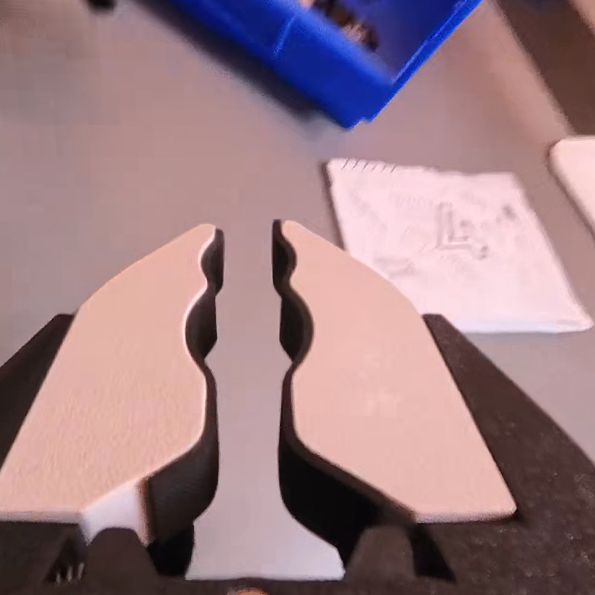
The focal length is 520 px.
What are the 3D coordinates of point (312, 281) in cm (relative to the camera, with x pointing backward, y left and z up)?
(-10.5, -0.2, 0.4)

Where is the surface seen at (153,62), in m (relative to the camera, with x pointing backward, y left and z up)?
(-0.264, 0.080, 0.128)

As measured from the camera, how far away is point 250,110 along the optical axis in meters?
0.277

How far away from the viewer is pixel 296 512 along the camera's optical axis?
0.079m

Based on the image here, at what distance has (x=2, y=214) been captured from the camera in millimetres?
195

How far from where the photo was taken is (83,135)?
22.6cm

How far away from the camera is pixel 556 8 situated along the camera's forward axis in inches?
19.88

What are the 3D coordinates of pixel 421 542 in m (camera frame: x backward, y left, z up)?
(-0.066, -0.014, -0.029)

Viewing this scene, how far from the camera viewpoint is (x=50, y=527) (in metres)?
0.061

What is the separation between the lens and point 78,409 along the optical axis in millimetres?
75

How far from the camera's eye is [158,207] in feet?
0.743

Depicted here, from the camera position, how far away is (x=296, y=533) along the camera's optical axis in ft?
0.633
